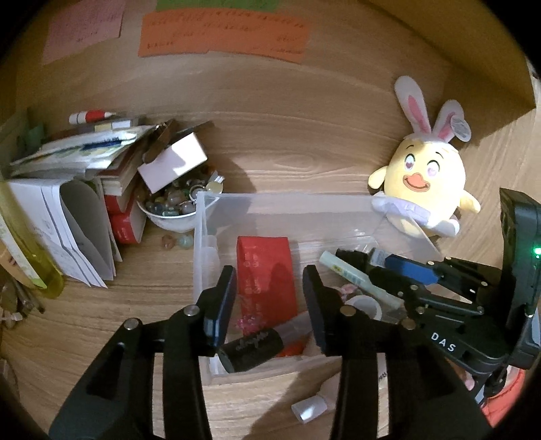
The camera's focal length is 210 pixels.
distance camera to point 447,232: 231 millimeters.
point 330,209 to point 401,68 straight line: 287 millimeters.
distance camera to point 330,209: 243 millimeters.
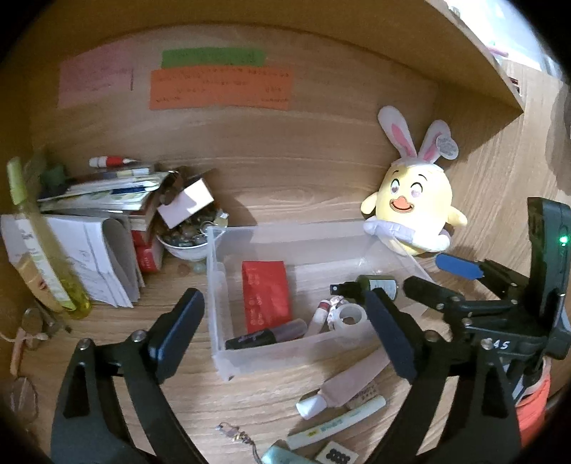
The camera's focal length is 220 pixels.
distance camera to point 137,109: 228 millimeters.
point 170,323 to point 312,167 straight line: 346 millimeters.
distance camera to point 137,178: 212 millimeters.
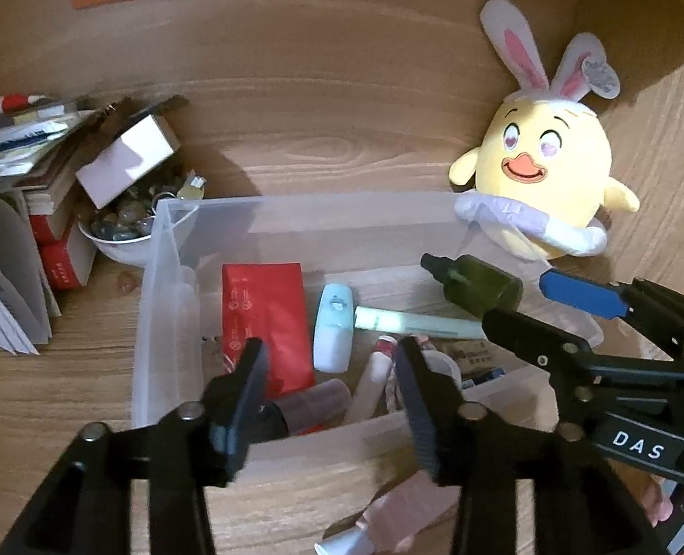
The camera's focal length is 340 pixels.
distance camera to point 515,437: 71 millimeters.
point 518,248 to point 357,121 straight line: 195 millimeters.
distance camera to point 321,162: 333 millimeters.
